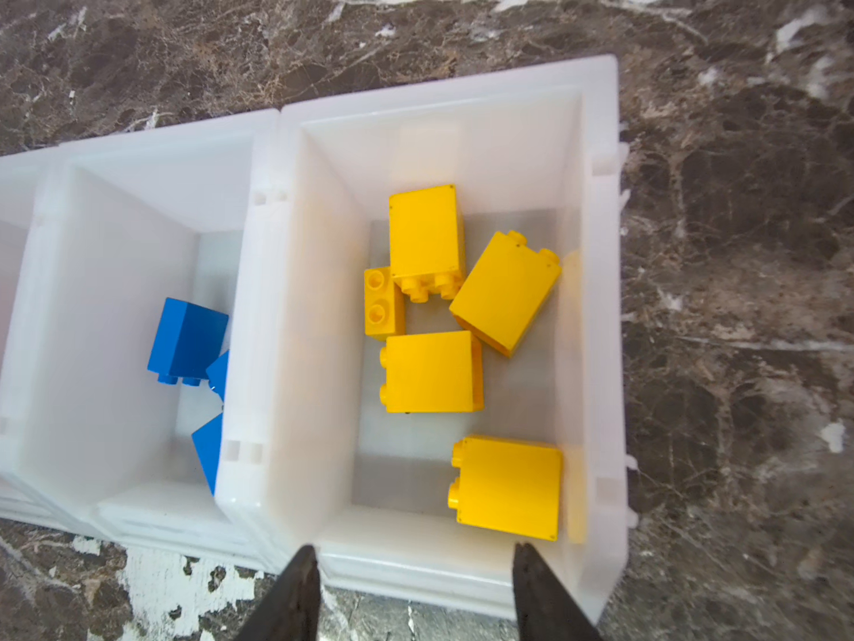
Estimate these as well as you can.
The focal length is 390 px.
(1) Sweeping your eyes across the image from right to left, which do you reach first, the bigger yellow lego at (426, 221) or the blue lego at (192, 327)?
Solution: the bigger yellow lego
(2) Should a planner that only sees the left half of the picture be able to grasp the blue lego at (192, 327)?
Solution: yes
